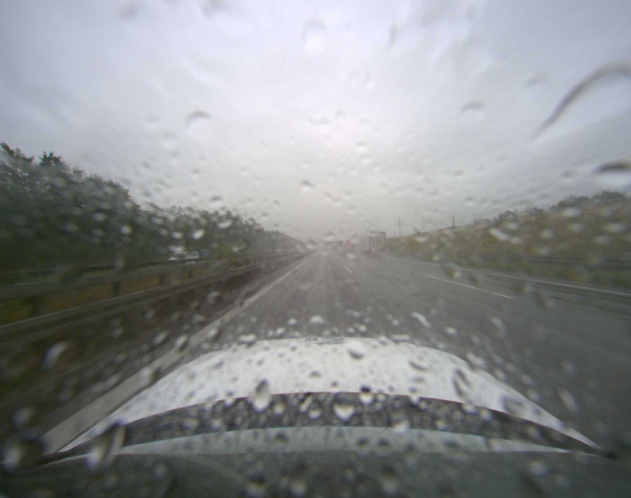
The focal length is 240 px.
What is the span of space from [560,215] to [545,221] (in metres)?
1.17

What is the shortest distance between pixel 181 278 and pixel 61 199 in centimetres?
3191

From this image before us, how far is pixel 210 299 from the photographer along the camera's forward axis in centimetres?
770

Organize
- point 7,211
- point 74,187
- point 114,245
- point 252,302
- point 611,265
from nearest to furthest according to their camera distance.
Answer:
point 252,302
point 611,265
point 7,211
point 74,187
point 114,245

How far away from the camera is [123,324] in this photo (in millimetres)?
4904

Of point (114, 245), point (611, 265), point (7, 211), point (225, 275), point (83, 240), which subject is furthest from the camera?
point (114, 245)

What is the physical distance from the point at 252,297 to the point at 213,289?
5.74 ft

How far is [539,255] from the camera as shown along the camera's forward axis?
17.0 meters

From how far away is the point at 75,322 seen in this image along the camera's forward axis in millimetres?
3770

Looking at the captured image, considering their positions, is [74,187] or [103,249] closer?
[74,187]

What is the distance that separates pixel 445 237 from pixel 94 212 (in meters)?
52.8

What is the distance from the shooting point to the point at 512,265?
15259 millimetres

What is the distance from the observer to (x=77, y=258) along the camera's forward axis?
28.7 m

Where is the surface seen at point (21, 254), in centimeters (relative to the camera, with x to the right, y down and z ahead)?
(-2720, 50, 2299)

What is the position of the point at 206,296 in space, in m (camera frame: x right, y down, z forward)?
(-3.46, 1.49, 7.78)

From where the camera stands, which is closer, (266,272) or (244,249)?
(244,249)

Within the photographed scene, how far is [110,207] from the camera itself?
116ft

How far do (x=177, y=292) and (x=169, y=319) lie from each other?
0.84 metres

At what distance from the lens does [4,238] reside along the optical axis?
2161cm

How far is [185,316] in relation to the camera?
5.97 m

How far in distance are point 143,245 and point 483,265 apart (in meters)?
45.0

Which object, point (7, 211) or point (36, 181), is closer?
point (7, 211)

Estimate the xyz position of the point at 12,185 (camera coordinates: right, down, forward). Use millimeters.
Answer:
(-33464, -6963, 27449)
